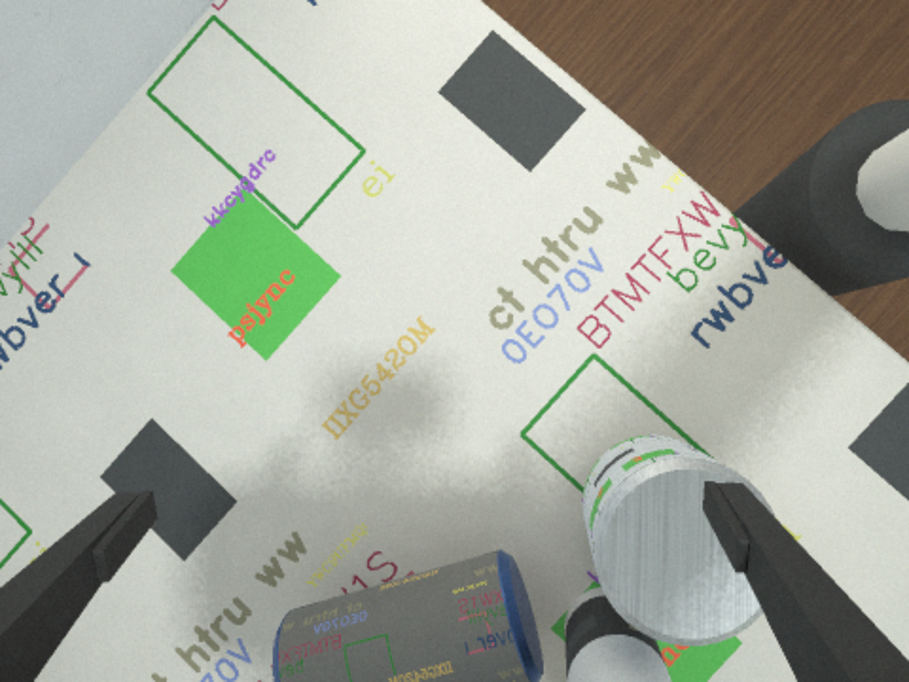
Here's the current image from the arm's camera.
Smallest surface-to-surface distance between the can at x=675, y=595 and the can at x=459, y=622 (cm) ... 4.1cm
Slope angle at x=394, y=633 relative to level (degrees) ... 29°
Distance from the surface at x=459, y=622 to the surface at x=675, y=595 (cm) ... 10.6cm
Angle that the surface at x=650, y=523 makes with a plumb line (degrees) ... 90°
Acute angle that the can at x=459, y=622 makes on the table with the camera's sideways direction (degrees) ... 17°
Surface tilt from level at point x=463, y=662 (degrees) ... 7°
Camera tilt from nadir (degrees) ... 8°
